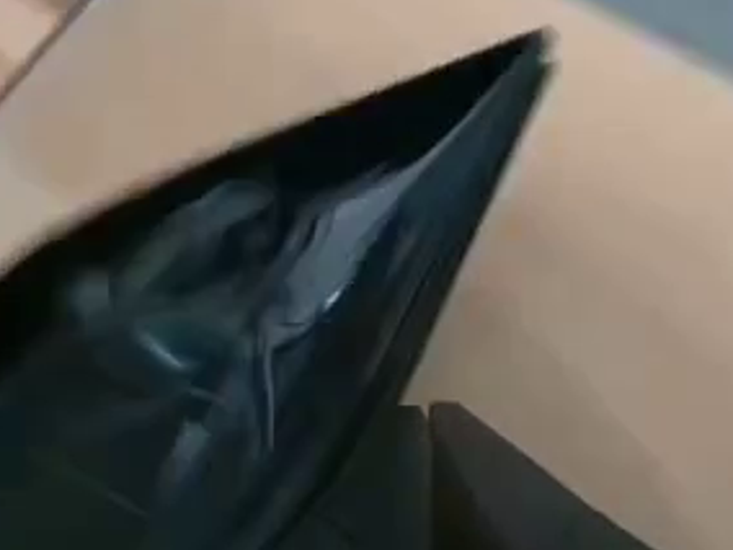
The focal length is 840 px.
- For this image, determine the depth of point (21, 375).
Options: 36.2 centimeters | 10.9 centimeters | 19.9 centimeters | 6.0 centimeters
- 10.9 centimeters
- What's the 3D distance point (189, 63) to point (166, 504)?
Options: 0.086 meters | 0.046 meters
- 0.086 meters
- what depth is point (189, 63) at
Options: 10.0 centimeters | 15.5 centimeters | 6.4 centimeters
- 15.5 centimeters
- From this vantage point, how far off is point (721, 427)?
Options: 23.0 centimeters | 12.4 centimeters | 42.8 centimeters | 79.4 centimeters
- 12.4 centimeters
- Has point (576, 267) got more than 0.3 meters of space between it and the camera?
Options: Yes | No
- No
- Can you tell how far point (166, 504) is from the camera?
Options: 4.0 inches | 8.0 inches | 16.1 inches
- 4.0 inches
